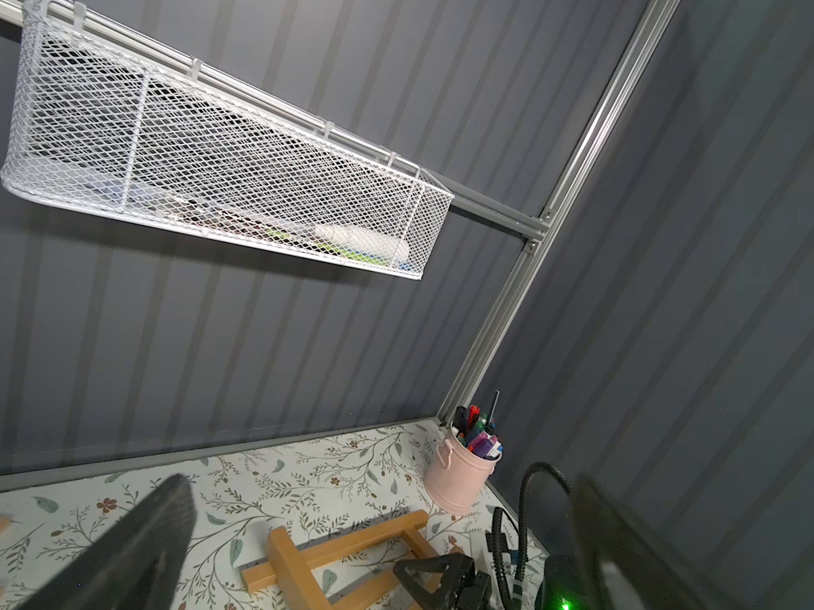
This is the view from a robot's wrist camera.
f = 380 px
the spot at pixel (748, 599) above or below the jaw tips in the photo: Below.
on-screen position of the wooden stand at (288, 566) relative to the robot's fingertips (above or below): Below.
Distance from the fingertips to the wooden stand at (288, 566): 40.8 centimeters.
